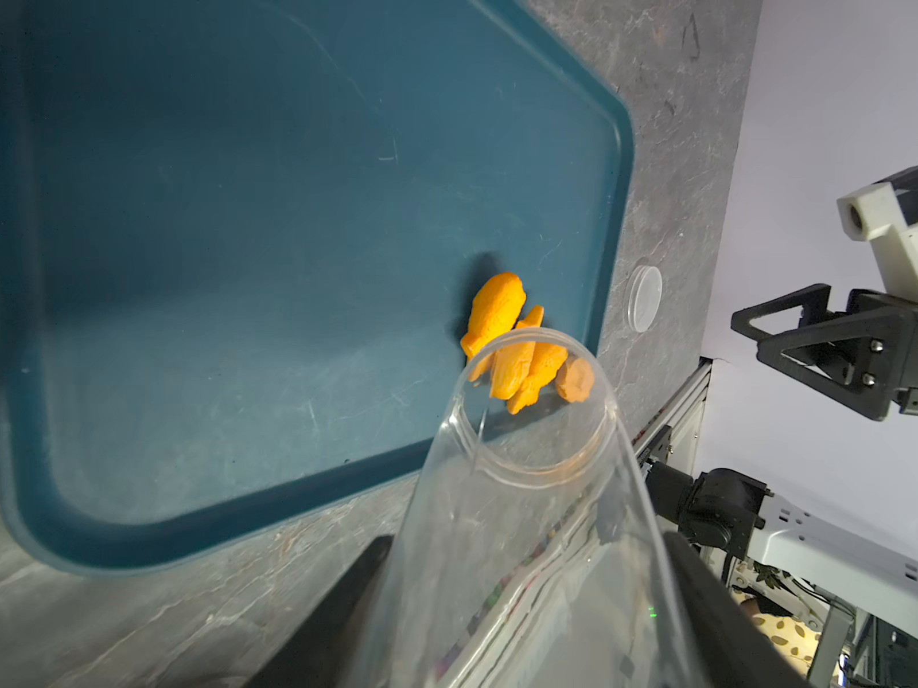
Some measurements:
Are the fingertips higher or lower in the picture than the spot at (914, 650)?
higher
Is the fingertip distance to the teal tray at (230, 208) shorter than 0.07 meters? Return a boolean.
false
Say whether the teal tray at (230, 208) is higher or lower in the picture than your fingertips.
higher
